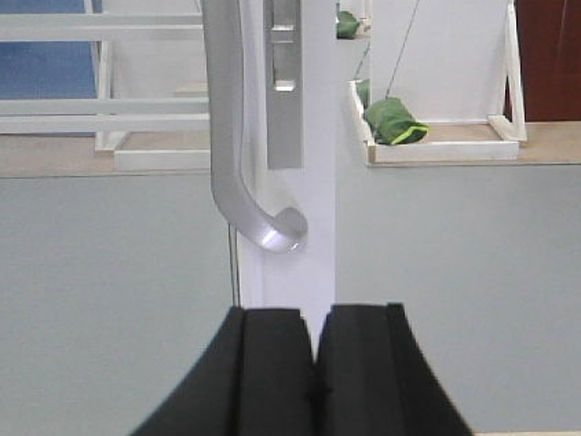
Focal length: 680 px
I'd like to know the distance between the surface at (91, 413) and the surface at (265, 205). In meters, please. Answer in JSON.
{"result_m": 1.05}
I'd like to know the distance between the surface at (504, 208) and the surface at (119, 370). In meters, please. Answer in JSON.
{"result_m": 1.38}
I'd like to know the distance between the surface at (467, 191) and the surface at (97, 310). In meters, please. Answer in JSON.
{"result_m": 1.34}
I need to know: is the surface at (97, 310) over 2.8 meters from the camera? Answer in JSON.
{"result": false}
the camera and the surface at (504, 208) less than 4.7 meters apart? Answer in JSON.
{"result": true}
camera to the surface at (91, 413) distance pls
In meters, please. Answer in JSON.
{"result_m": 1.42}
